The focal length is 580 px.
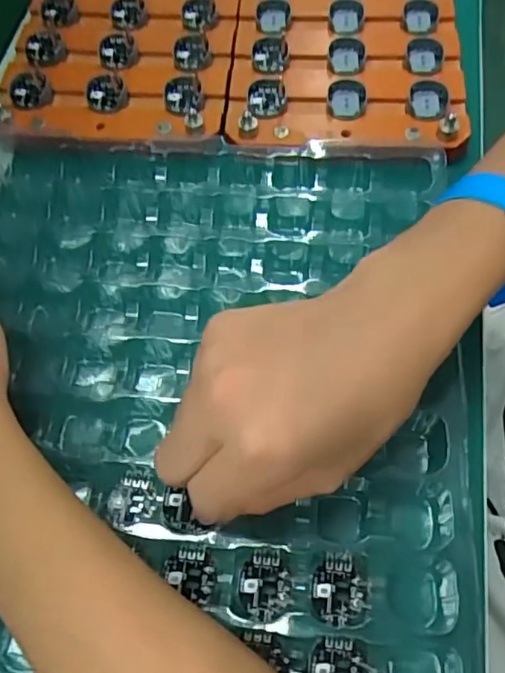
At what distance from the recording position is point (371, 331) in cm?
21.1

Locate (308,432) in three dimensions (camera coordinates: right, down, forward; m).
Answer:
(0.019, 0.032, 0.189)

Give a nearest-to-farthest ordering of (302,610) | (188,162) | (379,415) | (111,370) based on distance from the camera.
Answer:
(379,415)
(302,610)
(111,370)
(188,162)

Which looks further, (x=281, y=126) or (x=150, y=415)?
(x=281, y=126)

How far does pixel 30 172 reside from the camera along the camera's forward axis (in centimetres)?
36.4

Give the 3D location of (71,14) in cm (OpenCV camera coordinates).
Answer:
(-12.6, -22.5, 40.9)

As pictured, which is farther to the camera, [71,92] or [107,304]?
[71,92]

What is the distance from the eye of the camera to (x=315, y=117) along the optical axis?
35.9 centimetres

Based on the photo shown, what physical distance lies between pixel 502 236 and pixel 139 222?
7.94 inches

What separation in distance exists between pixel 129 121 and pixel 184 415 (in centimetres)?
22.8

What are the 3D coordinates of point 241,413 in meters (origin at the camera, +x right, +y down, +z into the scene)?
(-0.003, 0.025, 0.187)

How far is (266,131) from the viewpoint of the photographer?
0.349 meters

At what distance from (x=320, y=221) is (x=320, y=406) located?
0.151m

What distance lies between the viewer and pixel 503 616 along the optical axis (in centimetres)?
35.0

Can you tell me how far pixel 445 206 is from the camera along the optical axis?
0.837 feet

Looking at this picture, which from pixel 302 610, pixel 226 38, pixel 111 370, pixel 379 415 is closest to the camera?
pixel 379 415

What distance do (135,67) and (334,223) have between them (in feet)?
0.569

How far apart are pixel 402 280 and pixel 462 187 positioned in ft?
0.230

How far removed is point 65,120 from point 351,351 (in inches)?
10.28

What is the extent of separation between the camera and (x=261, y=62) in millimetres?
376

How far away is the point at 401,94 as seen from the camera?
14.29 inches

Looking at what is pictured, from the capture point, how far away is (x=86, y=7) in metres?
0.415

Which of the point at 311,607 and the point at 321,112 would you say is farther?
the point at 321,112
